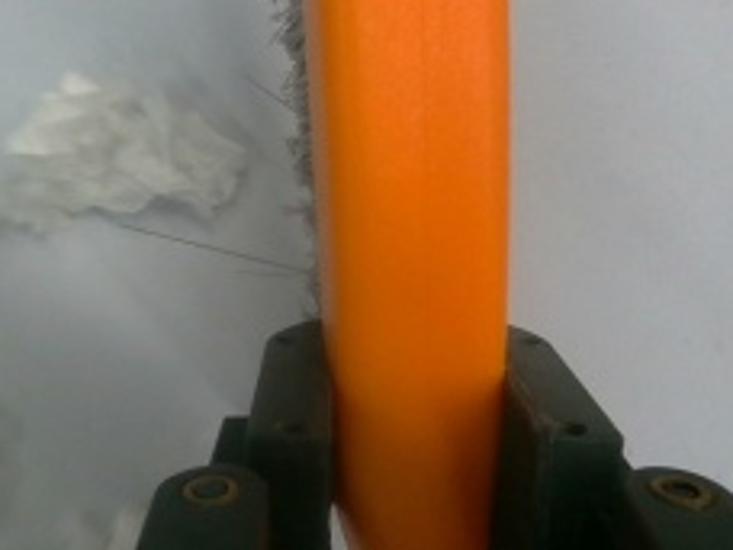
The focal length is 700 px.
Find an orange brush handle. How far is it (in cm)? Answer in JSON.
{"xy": [403, 14], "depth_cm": 7.7}
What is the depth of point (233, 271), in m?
0.167
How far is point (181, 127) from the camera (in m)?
0.167
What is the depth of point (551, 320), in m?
0.177
